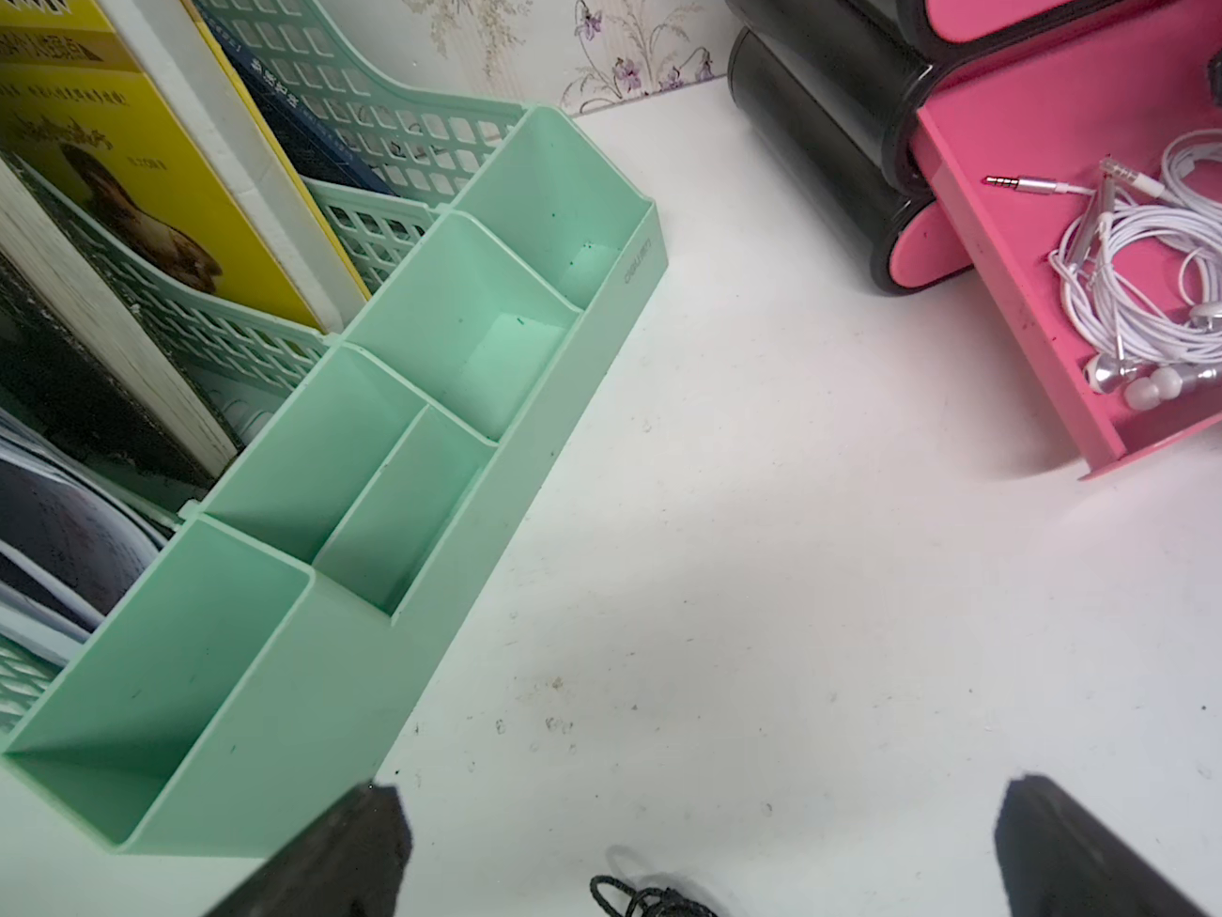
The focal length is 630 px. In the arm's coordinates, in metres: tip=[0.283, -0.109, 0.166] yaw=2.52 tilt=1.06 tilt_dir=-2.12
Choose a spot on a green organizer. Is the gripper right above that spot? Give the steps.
Green organizer: at (235, 699)
Spot straight below the gripper: (758, 863)
Offset right in the picture ~ -0.150 m
Offset up in the picture ~ 0.036 m
Picture right, in the arm's axes = (cos(yaw), sin(yaw)) = (cos(2.52), sin(2.52)) = (-0.813, 0.582)
Picture up, in the arm's axes = (-sin(yaw), cos(yaw)) = (-0.582, -0.813)
Move = offset right * picture right + offset up * picture up = -0.150 * (-0.813, 0.582) + 0.036 * (-0.582, -0.813) = (0.101, -0.117) m
Target = tip + move = (0.283, -0.109) + (0.101, -0.117) = (0.384, -0.226) m
Length of the move = sqrt(0.101**2 + (-0.117)**2) = 0.155 m
Lined up (within 0.02 m)? 0.155 >= 0.02, so no
